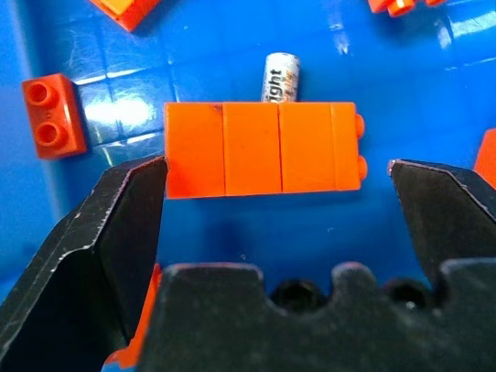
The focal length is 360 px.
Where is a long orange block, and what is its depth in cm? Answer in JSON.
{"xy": [262, 147], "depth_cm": 11.5}
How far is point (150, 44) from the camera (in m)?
0.14
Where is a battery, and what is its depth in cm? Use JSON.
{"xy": [280, 77], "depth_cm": 13.1}
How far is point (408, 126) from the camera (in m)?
0.14
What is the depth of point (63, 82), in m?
0.13
